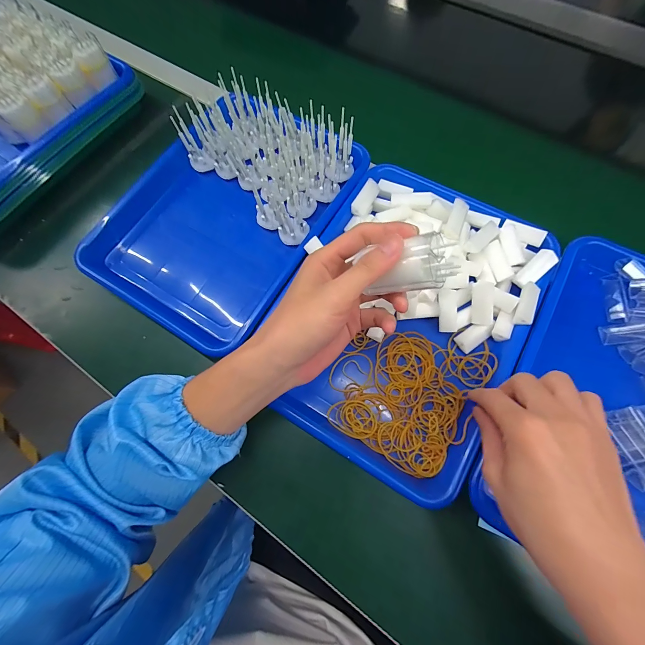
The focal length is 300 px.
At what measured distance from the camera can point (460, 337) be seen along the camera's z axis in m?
0.329

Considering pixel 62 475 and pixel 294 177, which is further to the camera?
pixel 294 177

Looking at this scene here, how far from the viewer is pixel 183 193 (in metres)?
0.424

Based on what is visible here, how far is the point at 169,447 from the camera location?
0.782ft

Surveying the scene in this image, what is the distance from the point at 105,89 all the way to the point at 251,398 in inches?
20.00

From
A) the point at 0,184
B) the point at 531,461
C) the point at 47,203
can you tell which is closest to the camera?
the point at 531,461

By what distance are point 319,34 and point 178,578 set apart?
3.629 feet

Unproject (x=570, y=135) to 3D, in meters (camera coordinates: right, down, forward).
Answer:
(1.267, -0.956, 1.524)

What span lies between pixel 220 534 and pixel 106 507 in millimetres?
219

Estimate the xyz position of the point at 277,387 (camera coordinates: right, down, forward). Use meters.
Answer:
(-0.036, 0.051, 0.233)

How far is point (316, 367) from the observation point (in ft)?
0.813

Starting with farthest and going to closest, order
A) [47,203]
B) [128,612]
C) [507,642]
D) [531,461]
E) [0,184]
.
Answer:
[47,203]
[0,184]
[507,642]
[128,612]
[531,461]

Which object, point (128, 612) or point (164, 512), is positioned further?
point (164, 512)

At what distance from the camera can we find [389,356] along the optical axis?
32.5cm

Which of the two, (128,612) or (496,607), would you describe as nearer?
(128,612)

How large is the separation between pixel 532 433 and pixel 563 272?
23.0 cm

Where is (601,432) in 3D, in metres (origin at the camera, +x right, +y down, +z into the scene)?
(0.192, 0.075, 0.204)

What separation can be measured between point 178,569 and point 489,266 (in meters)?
0.472

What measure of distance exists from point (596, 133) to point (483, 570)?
199.7 centimetres

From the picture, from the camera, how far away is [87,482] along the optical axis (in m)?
0.253

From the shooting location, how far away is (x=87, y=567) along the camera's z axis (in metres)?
0.235

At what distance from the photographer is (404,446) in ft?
0.980

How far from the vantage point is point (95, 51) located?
1.332 ft
